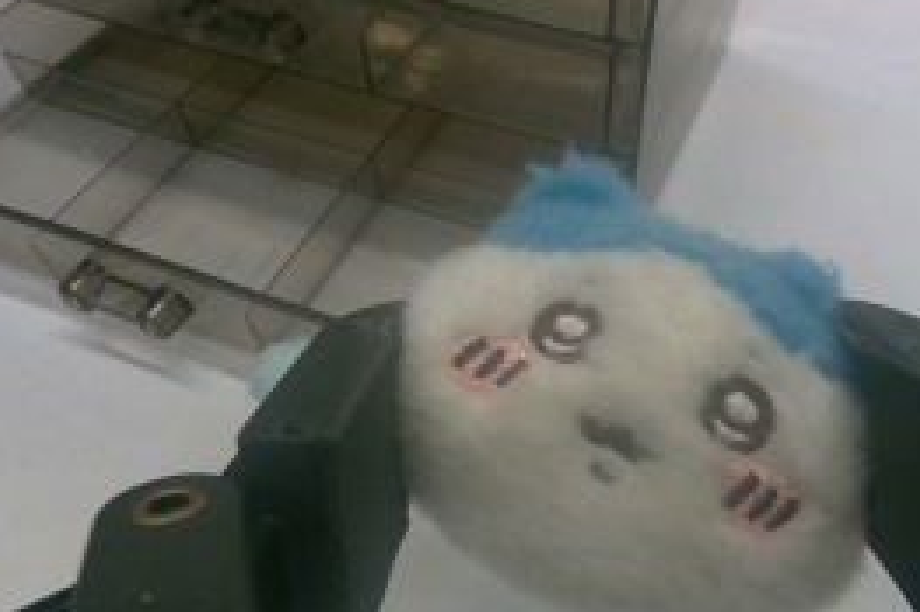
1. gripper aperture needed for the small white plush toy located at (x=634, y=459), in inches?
2.1 in
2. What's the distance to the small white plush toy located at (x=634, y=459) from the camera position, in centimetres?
7.0 cm
